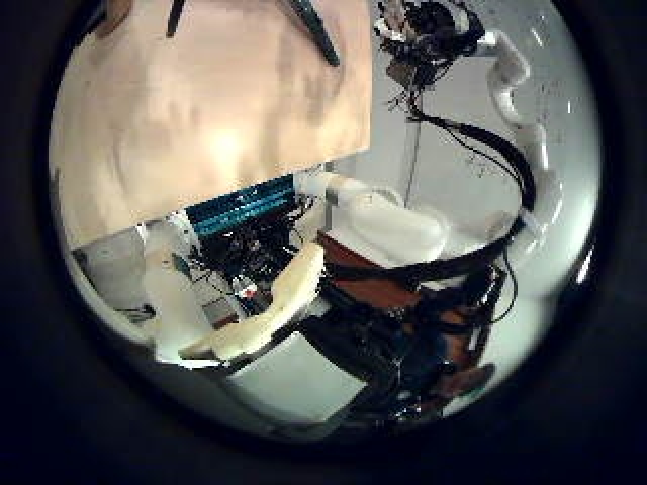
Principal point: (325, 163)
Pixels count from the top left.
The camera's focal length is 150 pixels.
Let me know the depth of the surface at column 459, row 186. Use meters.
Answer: 0.822 m, roughly.
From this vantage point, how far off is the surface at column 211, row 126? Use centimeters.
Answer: Estimated at 25.0 cm.
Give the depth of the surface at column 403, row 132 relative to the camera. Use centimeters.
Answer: I'd say 104.0 cm.
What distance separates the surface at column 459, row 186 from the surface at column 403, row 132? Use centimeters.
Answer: About 56.4 cm.
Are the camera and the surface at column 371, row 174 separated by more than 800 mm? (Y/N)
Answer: Y
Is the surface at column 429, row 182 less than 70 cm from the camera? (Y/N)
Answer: N
